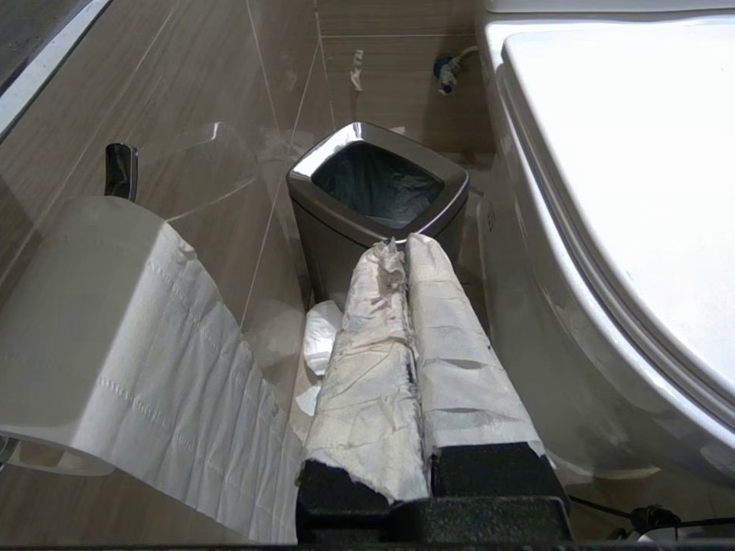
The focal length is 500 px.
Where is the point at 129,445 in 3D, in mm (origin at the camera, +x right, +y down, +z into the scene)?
(-95, 67, 192)

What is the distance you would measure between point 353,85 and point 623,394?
31.96 inches

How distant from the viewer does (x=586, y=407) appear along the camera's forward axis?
0.579 m

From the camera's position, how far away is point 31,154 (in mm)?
260

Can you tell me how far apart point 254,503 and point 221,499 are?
65 mm

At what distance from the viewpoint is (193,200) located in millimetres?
450

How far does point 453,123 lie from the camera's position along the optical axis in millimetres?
1061

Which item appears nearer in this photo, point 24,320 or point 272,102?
point 24,320

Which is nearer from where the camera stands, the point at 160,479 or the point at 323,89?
the point at 160,479

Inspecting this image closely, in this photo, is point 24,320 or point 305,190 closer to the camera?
point 24,320

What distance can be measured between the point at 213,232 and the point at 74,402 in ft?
1.111

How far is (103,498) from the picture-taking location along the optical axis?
0.340 meters

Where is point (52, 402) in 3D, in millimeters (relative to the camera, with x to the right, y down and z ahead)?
(-110, 44, 168)

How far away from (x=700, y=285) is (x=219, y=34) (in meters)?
0.477

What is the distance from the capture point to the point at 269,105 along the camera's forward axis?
2.144ft

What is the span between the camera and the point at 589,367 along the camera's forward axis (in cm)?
45.6

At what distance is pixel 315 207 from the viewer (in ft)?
2.142

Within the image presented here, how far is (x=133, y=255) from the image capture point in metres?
0.208

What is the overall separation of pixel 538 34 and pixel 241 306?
18.20 inches

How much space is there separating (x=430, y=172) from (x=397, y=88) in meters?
0.407

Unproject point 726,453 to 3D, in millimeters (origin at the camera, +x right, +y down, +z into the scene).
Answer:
(248, 123, 343)

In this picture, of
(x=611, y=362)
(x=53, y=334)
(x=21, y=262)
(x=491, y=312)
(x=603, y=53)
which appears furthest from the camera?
(x=491, y=312)

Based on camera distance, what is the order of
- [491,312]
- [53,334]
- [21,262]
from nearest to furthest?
1. [53,334]
2. [21,262]
3. [491,312]
